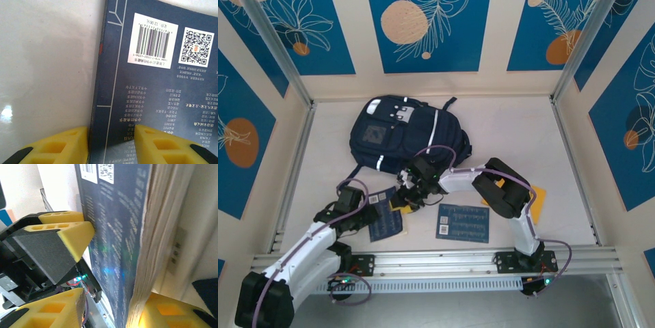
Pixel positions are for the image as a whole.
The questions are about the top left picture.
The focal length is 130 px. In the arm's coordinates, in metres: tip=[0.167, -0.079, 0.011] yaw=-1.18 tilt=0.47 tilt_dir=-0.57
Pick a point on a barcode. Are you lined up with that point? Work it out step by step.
Barcode: pixel (152, 41)
Going straight down, the gripper lands at: (111, 131)
Error right in the image ≈ 0.026 m
Error up in the image ≈ 0.061 m
Image right, in the arm's axes = (cos(yaw), sin(yaw)) = (cos(-1.18), sin(-1.18)) = (0.381, -0.925)
Image up, in the arm's axes = (-sin(yaw), cos(yaw)) = (0.925, 0.381)
Move = error right · image right + error up · image up = 0.026 · (0.381, -0.925) + 0.061 · (0.925, 0.381) = (0.066, -0.001) m
Goal = tip + move = (0.167, -0.079) + (0.066, -0.001) = (0.233, -0.080) m
Length of the move = √(0.066² + (-0.001)²) = 0.066 m
Lined up (within 0.02 m)? 0.066 ≥ 0.02, so no
